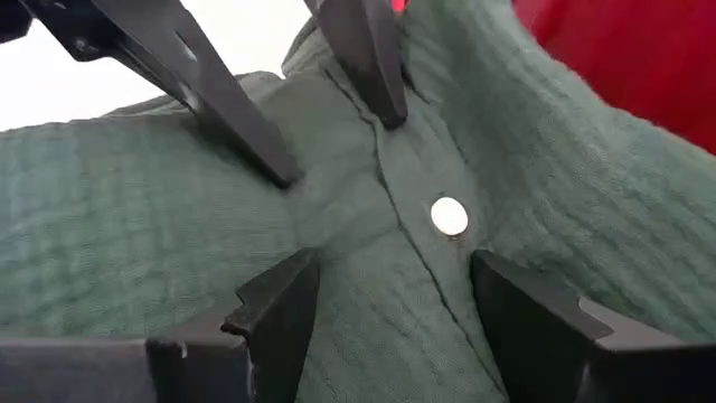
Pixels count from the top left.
to point at the white button how must the gripper move in left right and up down
Measure in mm.
18 mm right, 12 mm up

Ignoring left-right and up-down, how far ahead of the fingers along the tool axis is the white button? Measure in mm.
About 11 mm

